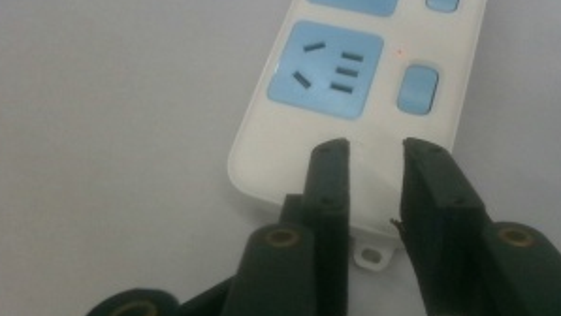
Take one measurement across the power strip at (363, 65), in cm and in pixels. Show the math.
Actual span ≈ 6.9 cm
Edge pixels: (281, 33), (461, 104)
Span in the image = √((461 - 281)² + (104 - 33)²) = 193 px
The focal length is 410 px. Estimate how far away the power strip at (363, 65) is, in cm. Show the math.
Depth = focal length × actual span / span in the image = 410 × 6.9 / 193 = 14.7 cm
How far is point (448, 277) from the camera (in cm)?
7.7
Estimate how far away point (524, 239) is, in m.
0.070
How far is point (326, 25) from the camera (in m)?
0.150
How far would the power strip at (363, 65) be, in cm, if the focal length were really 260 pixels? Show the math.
Depth = focal length × actual span / span in the image = 260 × 6.9 / 193 = 9.3 cm
